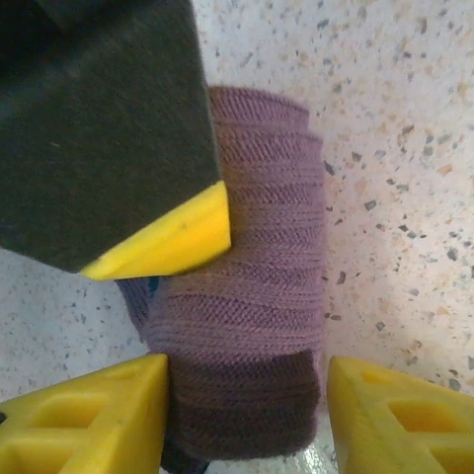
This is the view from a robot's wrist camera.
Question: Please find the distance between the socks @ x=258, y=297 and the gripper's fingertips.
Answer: around 22 mm

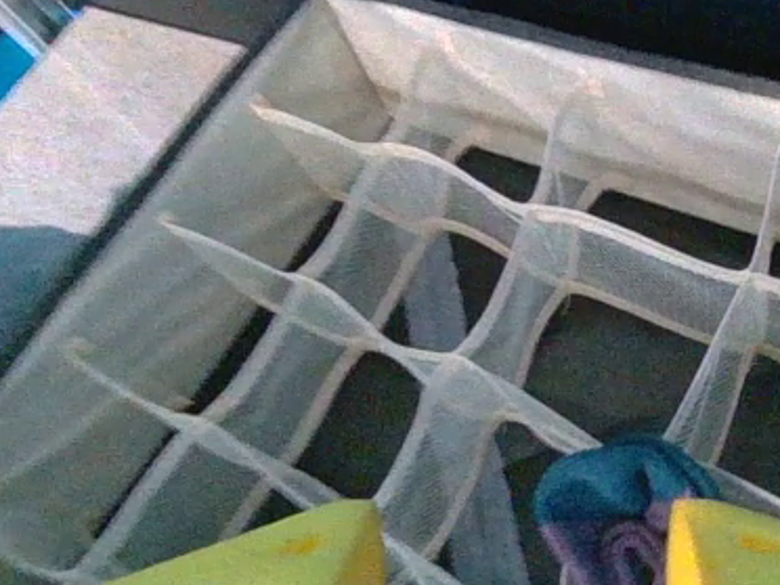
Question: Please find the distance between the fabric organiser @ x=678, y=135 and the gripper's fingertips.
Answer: around 232 mm

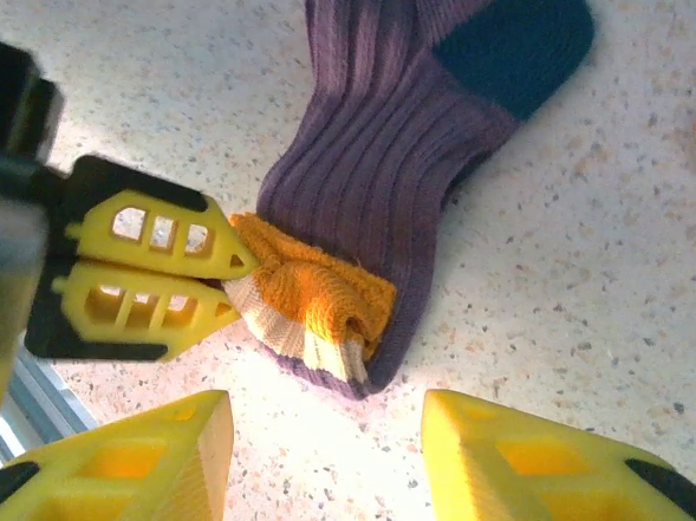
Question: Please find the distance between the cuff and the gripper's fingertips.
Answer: around 54 mm

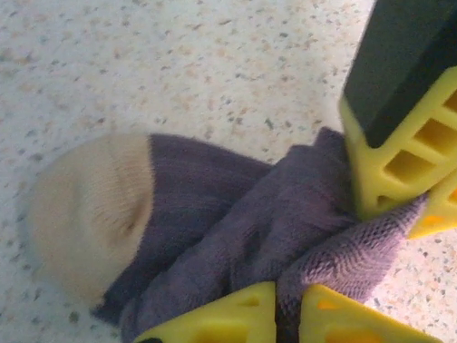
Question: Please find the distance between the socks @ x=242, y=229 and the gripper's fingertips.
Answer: around 30 mm

